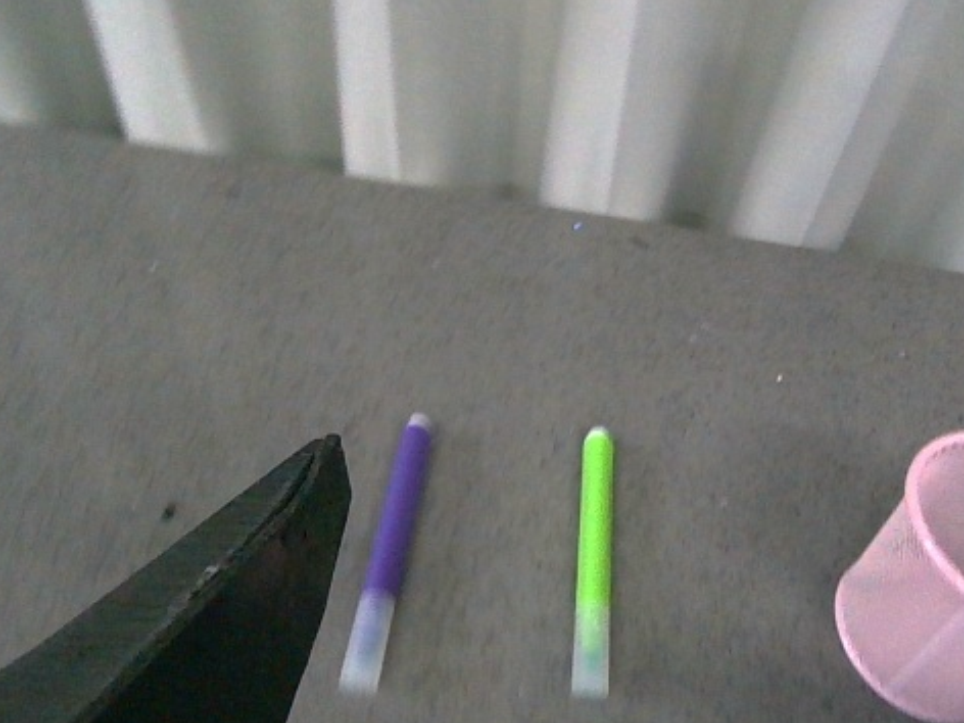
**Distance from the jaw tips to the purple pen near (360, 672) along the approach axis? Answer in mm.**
~131mm.

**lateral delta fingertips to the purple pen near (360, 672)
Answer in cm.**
10.3cm to the left.

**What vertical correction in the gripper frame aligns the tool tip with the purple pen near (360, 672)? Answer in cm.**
22.4cm down.

